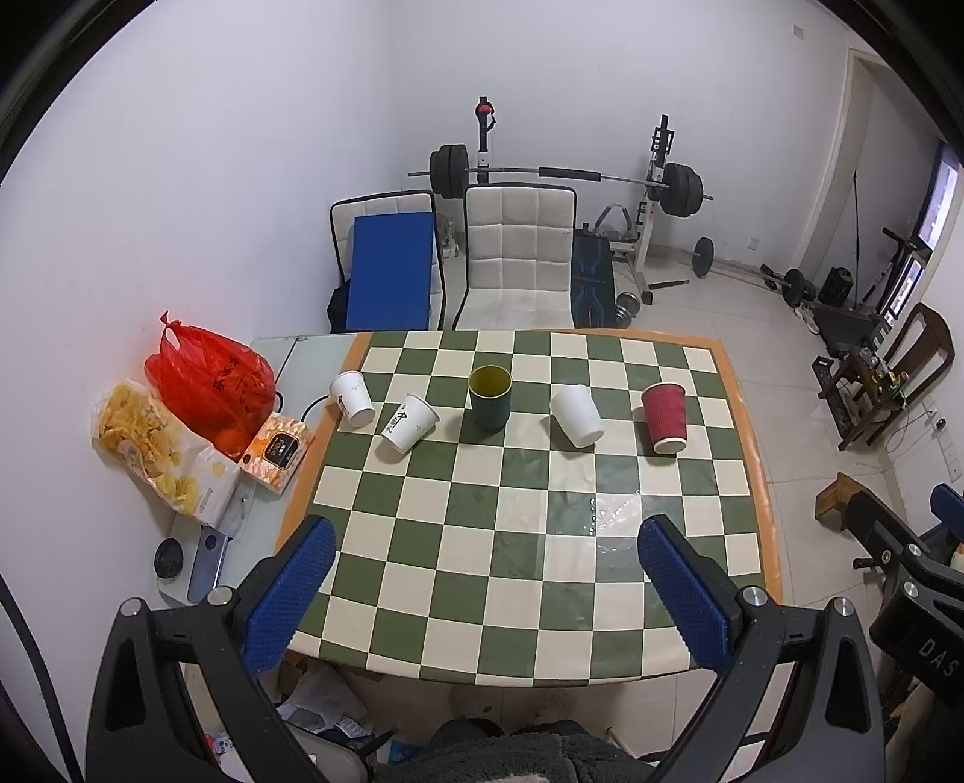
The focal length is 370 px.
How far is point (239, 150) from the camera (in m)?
0.599
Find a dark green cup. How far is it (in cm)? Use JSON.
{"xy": [490, 384], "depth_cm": 61.5}
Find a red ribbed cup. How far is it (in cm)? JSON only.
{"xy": [664, 400], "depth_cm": 58.6}
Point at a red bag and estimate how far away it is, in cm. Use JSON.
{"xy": [209, 379], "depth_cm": 54.0}
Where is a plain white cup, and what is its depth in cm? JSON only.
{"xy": [573, 409], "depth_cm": 59.3}
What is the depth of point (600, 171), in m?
1.846
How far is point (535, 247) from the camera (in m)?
1.236
